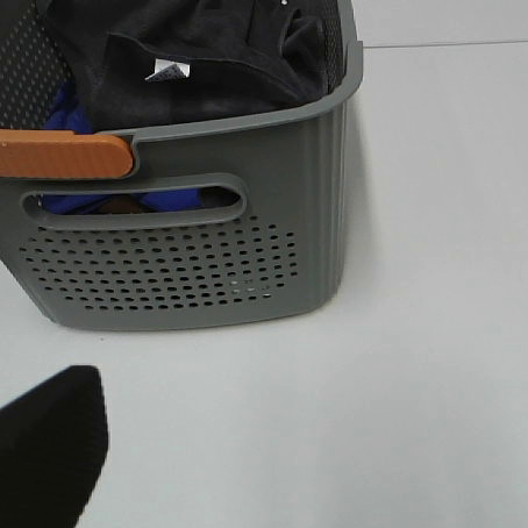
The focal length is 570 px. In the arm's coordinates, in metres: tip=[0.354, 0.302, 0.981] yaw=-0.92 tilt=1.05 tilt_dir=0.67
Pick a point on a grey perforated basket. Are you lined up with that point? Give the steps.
Grey perforated basket: at (185, 262)
Spot straight below the gripper: below the picture
Gap right in the picture ≈ -0.094 m
Gap up in the picture ≈ 0.173 m
Picture right, in the arm's axes = (cos(yaw), sin(yaw)) = (cos(-0.92), sin(-0.92)) = (0.606, -0.796)
Picture up, in the arm's axes = (-sin(yaw), cos(yaw)) = (0.796, 0.606)
Move = gap right · picture right + gap up · picture up = -0.094 · (0.606, -0.796) + 0.173 · (0.796, 0.606) = (0.081, 0.180) m
Goal = tip + move = (0.354, 0.302) + (0.081, 0.180) = (0.435, 0.482) m
Distance to move = √(0.081² + 0.180²) = 0.197 m
Lined up (within 0.02 m)? 0.197 ≥ 0.02, so no
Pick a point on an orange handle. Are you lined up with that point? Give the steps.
Orange handle: at (44, 152)
Spot straight below the gripper: below the picture
Gap right in the picture ≈ -0.139 m
Gap up in the picture ≈ 0.162 m
Picture right, in the arm's axes = (cos(yaw), sin(yaw)) = (cos(-0.92), sin(-0.92)) = (0.606, -0.796)
Picture up, in the arm's axes = (-sin(yaw), cos(yaw)) = (0.796, 0.606)
Move = gap right · picture right + gap up · picture up = -0.139 · (0.606, -0.796) + 0.162 · (0.796, 0.606) = (0.045, 0.209) m
Goal = tip + move = (0.354, 0.302) + (0.045, 0.209) = (0.399, 0.511) m
Distance to move = √(0.045² + 0.209²) = 0.214 m
Lined up (within 0.02 m)? 0.214 ≥ 0.02, so no
